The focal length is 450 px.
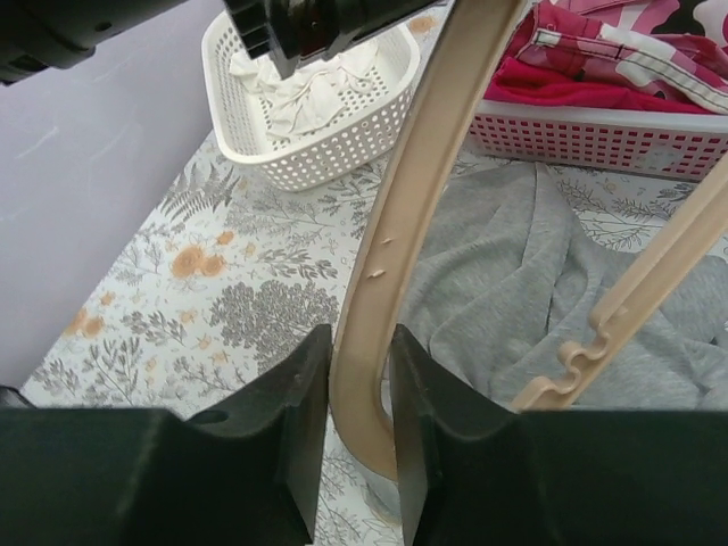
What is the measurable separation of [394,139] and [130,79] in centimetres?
35.9

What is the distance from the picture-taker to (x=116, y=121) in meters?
0.571

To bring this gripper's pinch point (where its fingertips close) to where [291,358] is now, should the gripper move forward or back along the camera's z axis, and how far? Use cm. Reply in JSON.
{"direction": "back", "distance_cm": 4.0}

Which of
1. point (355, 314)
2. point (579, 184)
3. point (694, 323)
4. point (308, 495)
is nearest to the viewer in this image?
point (308, 495)

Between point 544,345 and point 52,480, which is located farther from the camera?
point 544,345

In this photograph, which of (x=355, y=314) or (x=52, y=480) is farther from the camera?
(x=355, y=314)

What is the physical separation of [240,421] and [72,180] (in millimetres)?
602

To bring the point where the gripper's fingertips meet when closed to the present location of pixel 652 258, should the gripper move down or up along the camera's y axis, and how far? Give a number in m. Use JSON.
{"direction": "up", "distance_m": 0.025}

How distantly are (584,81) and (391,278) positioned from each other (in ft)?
0.967

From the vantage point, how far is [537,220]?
34.9 centimetres

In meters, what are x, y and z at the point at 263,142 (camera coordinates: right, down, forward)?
(-0.134, -0.180, 0.592)

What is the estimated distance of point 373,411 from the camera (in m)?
0.132

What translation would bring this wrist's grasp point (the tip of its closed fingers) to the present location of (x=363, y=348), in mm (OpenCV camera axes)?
(1, 0, -26)

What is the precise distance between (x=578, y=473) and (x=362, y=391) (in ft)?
0.331

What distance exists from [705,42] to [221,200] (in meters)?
0.509

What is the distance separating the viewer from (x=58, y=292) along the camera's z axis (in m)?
0.563

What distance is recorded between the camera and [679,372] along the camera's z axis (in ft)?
0.923

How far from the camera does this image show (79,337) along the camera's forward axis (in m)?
0.546

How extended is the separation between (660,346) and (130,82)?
0.646 m

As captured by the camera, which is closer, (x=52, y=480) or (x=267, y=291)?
(x=52, y=480)

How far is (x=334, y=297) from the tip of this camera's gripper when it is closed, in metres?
0.305

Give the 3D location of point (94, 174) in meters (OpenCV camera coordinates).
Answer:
(-0.345, -0.132, 0.566)

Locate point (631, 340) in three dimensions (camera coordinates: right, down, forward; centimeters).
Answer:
(18.0, 4.2, 29.8)

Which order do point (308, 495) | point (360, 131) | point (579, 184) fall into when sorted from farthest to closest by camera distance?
point (360, 131)
point (579, 184)
point (308, 495)

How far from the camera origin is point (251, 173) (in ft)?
1.922

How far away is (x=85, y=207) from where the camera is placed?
0.567 m

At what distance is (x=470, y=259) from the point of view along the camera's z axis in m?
0.375
